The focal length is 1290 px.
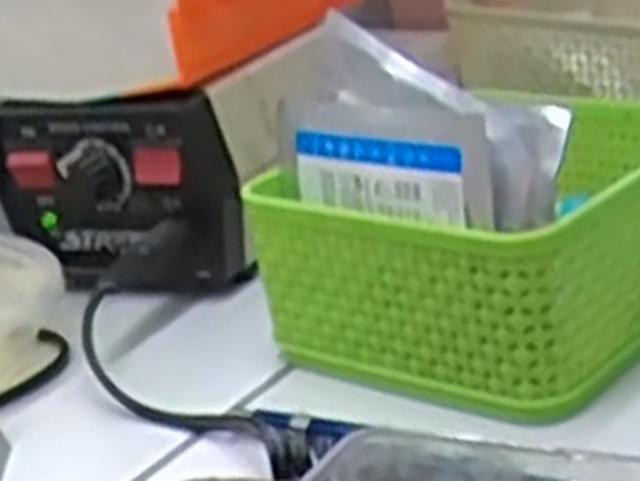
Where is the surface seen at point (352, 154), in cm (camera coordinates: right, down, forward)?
(1.1, -2.8, 42.4)

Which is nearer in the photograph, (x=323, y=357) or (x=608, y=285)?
(x=608, y=285)

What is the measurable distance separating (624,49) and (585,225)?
15.1 cm

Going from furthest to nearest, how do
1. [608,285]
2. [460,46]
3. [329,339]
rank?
[460,46] > [329,339] > [608,285]

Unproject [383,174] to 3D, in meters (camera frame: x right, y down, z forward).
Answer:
(0.020, -0.021, 0.411)

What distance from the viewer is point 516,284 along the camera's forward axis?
379 millimetres

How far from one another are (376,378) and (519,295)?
0.074 meters

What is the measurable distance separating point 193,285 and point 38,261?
0.204 ft

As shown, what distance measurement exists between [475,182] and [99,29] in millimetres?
191

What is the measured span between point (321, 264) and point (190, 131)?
10.5 centimetres

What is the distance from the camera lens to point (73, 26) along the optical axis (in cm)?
51.4

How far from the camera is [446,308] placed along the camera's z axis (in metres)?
0.402

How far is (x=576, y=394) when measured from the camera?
0.396 meters

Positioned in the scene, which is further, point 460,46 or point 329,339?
point 460,46

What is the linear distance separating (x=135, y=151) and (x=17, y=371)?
0.095 metres

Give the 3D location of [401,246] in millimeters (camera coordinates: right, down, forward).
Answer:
(25, 2, 405)

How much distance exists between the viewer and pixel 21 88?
21.07 inches

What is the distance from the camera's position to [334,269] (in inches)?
16.95

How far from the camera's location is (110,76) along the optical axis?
51.6cm

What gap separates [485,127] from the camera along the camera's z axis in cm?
37.6

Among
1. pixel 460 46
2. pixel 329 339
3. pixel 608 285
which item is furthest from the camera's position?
pixel 460 46

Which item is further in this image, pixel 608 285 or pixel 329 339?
pixel 329 339

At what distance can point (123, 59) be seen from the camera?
1.672 feet
